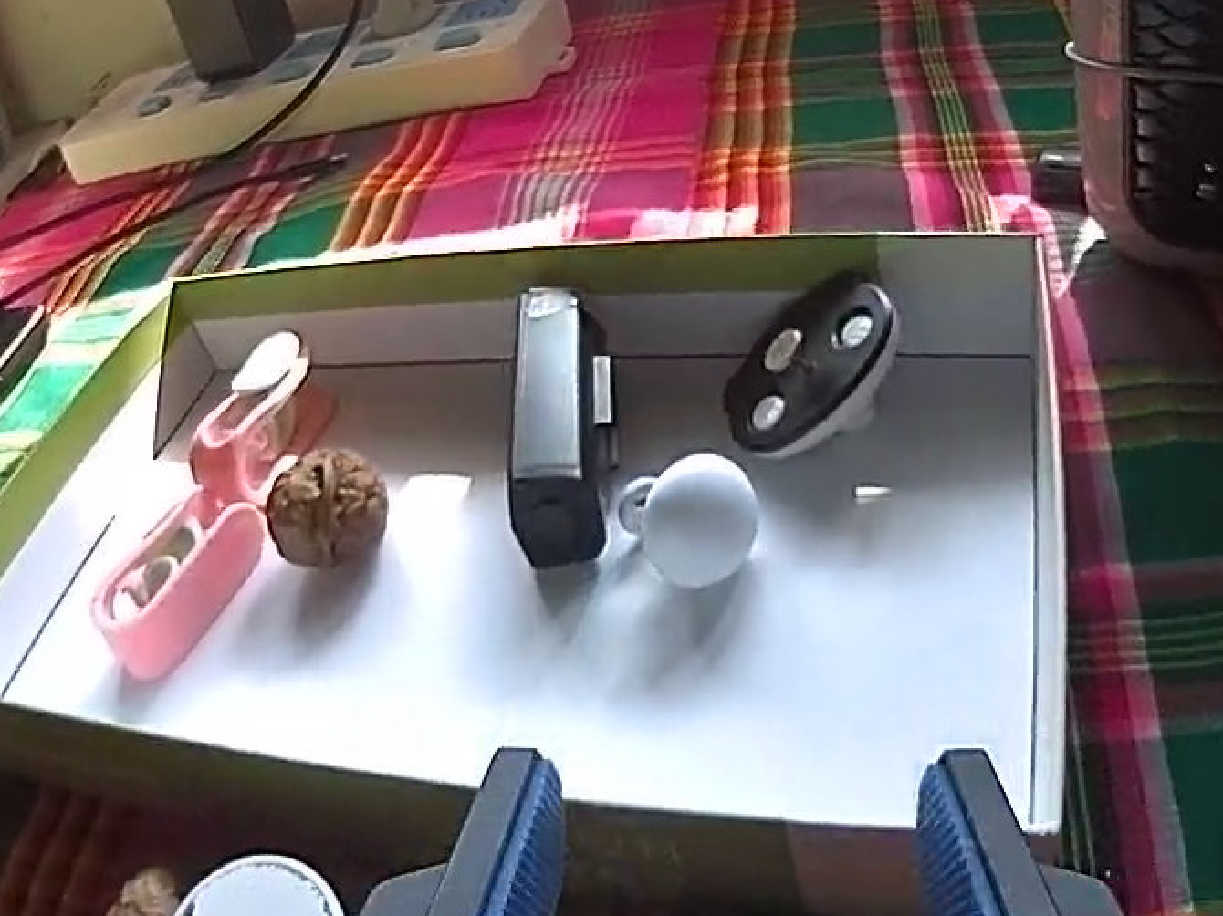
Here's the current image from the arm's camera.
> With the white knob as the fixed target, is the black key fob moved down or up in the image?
down
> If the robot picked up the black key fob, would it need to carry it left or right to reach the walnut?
left
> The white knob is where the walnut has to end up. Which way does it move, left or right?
right
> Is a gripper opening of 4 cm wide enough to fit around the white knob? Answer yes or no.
yes
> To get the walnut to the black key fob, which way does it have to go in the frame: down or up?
up
